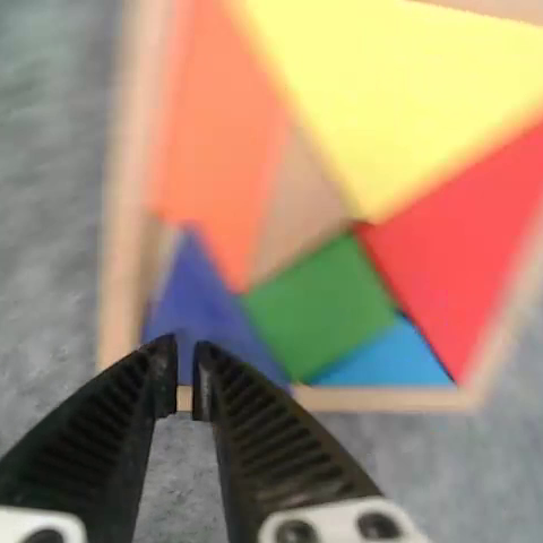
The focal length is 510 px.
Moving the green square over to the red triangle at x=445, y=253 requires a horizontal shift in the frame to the right.
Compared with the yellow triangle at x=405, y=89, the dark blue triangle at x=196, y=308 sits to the left in the photo.
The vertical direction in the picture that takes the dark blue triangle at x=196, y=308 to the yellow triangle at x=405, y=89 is up.
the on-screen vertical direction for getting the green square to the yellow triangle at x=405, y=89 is up
